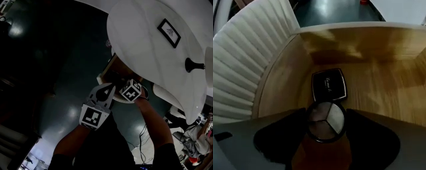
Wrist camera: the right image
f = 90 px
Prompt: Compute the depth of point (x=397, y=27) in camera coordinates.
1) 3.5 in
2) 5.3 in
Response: 1) 3.5 in

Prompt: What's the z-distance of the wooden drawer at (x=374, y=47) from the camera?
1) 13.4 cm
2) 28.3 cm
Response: 1) 13.4 cm

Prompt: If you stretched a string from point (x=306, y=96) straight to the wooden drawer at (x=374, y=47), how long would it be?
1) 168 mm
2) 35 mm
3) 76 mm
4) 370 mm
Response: 1) 168 mm

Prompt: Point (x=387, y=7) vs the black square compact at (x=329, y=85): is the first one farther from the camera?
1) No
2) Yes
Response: 2) Yes

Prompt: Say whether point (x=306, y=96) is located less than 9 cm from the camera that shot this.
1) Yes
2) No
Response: 2) No

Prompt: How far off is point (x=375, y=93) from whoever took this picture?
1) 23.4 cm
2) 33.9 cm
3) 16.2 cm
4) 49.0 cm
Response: 3) 16.2 cm

